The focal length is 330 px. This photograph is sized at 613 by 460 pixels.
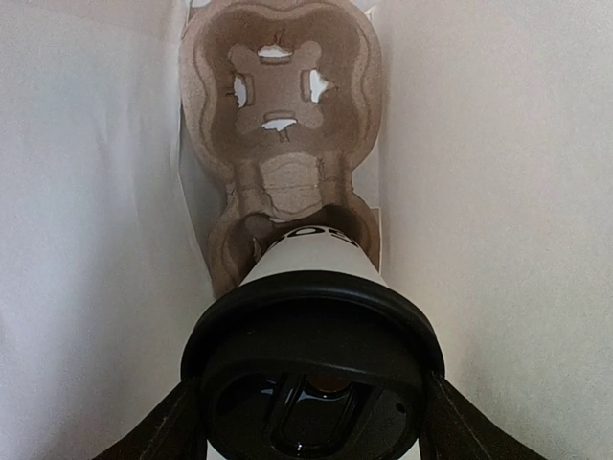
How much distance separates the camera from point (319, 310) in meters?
0.091

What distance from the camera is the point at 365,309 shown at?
9.4 centimetres

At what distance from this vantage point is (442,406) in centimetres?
7.5

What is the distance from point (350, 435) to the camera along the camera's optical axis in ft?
0.285

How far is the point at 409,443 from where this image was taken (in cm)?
8.7

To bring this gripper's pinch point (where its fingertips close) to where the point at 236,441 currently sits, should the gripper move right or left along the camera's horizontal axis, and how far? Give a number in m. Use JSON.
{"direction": "left", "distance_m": 0.024}

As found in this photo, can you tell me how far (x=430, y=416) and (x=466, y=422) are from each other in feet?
0.072

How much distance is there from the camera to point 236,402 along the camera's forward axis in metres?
0.085

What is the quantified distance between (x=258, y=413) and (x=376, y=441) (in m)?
0.039

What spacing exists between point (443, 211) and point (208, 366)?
0.128 metres

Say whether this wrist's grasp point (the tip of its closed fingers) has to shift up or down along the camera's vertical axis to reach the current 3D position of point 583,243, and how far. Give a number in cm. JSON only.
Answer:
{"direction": "up", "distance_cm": 4.6}

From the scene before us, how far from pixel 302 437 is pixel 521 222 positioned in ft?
0.400

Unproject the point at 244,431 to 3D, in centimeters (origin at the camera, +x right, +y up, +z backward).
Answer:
(-2.0, -6.4, -8.8)

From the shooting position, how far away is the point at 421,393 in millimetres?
82

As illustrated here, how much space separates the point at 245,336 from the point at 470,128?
13.4 cm

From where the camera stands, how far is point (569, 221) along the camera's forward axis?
0.104 m

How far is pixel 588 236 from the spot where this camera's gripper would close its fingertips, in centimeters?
12.2

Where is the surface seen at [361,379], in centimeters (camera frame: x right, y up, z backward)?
(1.4, -3.9, -7.7)

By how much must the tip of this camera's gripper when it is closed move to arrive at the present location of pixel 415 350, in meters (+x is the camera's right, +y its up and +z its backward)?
(0.033, 0.013, -0.002)

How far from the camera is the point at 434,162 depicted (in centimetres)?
15.7

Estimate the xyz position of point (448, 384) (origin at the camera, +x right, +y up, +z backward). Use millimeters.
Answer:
(41, -45, -81)

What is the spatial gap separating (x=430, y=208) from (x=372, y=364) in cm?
10.4
